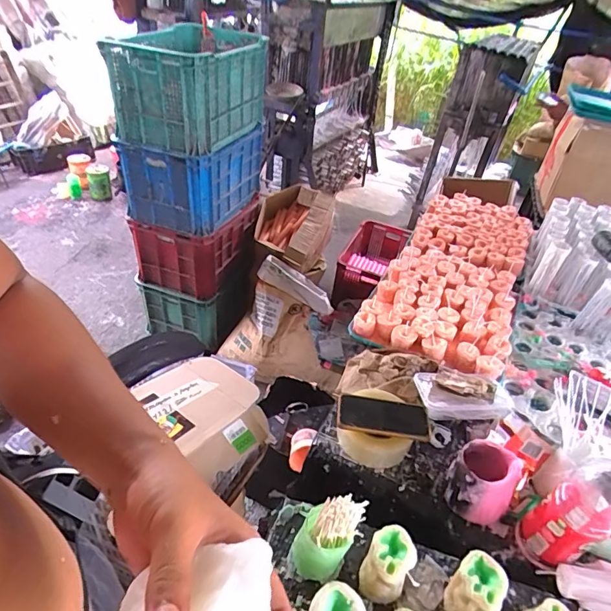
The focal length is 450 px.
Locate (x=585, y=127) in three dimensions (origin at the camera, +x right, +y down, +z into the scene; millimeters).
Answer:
(974, -618, 1549)

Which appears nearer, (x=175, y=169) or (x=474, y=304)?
(x=474, y=304)

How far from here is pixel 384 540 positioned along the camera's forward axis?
592mm

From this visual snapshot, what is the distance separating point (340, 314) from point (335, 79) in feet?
4.052

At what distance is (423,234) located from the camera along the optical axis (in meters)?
1.274

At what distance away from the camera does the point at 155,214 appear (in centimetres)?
144.8

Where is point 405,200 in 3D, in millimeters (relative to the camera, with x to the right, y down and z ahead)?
(607, -638, 2703)

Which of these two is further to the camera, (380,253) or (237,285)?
(380,253)

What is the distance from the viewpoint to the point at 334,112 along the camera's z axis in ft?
8.601

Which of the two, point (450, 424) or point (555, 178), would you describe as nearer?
point (450, 424)

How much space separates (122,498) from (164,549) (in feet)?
0.243

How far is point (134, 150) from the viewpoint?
1.351m

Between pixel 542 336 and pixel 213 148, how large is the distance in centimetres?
102.5

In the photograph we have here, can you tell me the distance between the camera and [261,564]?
26.2 centimetres

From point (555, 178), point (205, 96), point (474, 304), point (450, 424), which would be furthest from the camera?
point (555, 178)

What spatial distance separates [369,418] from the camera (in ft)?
2.529

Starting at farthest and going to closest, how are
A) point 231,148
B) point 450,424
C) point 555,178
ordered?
point 555,178 > point 231,148 > point 450,424

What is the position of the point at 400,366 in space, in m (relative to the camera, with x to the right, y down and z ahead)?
(0.189, 0.120, 0.886)

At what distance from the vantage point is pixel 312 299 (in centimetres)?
158.2

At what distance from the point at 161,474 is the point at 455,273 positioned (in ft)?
3.216

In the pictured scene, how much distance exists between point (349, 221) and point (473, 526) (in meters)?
2.014

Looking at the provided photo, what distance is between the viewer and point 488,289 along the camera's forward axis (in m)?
1.086

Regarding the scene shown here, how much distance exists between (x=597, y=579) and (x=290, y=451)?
66.7 cm
